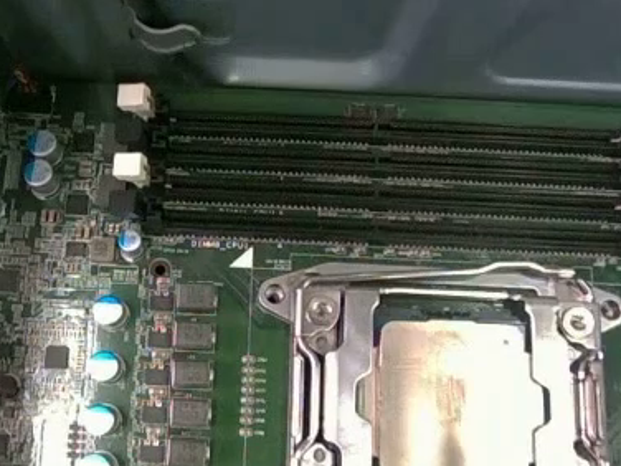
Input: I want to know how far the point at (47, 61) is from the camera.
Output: approximately 18.5 cm
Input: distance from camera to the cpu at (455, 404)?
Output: approximately 17.1 cm
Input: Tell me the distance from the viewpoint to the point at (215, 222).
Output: approximately 18.4 cm
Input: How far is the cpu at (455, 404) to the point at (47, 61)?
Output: approximately 14.7 cm
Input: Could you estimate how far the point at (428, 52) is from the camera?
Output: approximately 18.8 cm
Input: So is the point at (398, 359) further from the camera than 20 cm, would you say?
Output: no
